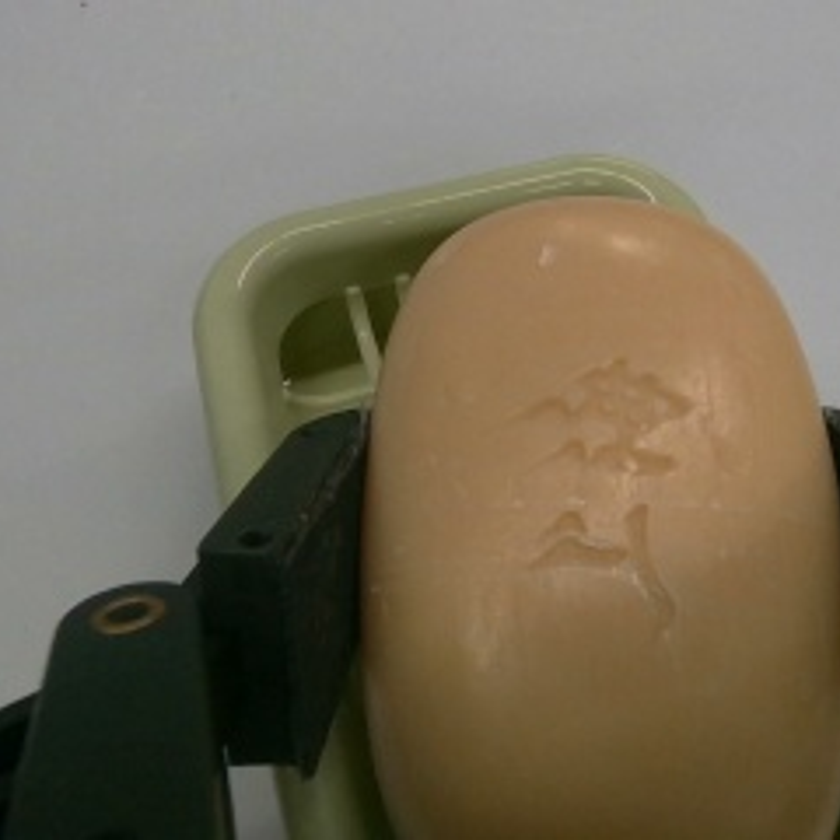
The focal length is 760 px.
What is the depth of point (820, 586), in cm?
7.8
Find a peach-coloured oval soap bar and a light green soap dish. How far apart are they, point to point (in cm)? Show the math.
Peach-coloured oval soap bar: pixel (603, 610), depth ~ 7.2 cm
Light green soap dish: pixel (299, 295), depth ~ 12.5 cm
Difference in the image plane ~ 5.8 cm
Depth difference = 12.5 - 7.2 = 5.3 cm
Straight-line distance = sqrt(difference in the image plane**2 + depth difference**2) = sqrt(5.8**2 + 5.3**2) = 7.9 cm
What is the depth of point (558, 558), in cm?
7.3
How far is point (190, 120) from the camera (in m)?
0.171
